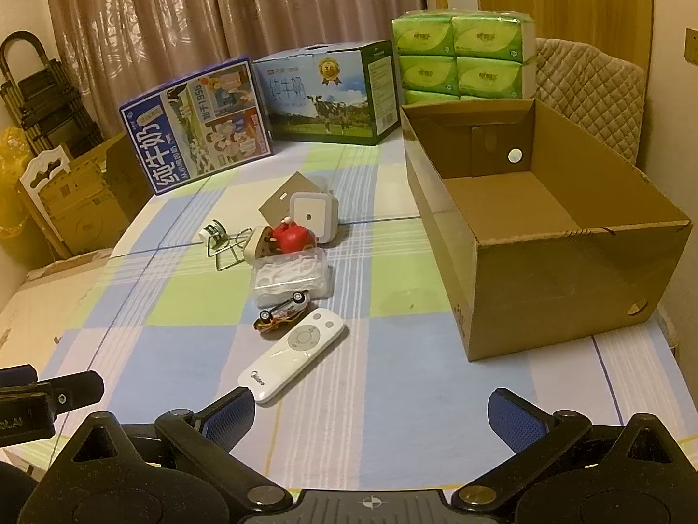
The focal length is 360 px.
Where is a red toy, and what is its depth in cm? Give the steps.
Pixel: (293, 236)
Endpoints: (280, 251), (304, 227)
Size in the image = sqrt((304 - 280)^2 + (251 - 227)^2) = 34 px
Actual size ≈ 4.1 cm
Distance from the camera = focal length * actual size / size in the image = 360 * 4.1 / 34 = 43.4 cm
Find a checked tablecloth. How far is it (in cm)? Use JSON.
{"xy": [421, 357], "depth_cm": 32.0}
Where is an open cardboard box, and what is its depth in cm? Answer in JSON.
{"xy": [570, 261], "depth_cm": 23.1}
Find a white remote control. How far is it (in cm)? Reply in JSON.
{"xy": [295, 352], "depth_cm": 32.3}
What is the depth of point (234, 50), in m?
1.183
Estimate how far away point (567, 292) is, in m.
0.254
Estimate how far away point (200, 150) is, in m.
0.628
